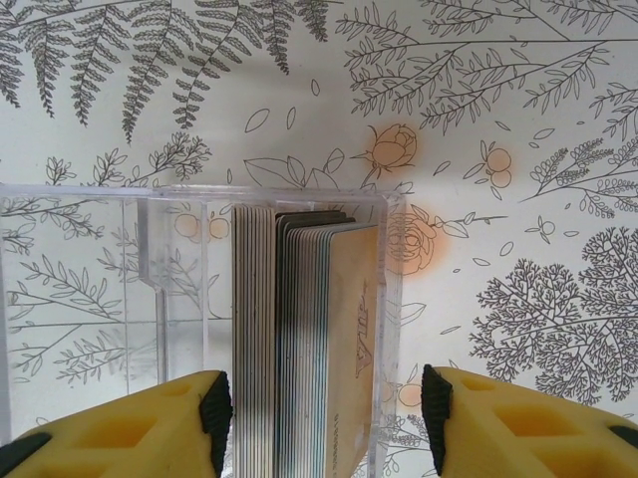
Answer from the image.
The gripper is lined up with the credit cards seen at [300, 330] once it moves 6mm to the left and 11mm up.
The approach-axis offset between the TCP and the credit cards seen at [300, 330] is 7mm.
